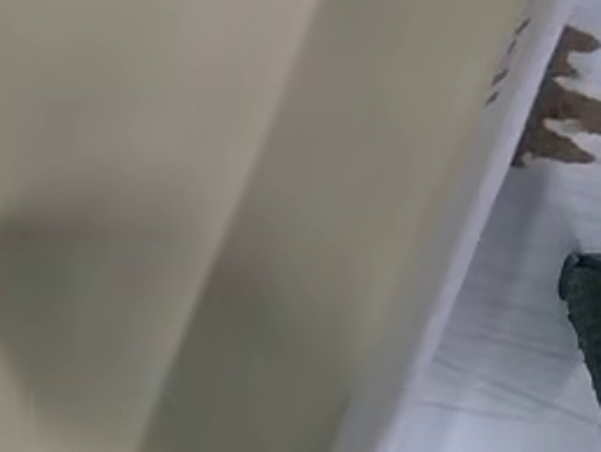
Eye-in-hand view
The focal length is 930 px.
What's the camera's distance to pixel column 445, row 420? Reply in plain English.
Roughly 11.5 cm from the viewpoint.

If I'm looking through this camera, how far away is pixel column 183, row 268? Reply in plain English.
11.2 cm.

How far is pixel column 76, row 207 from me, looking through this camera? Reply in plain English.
Roughly 11.2 cm from the viewpoint.

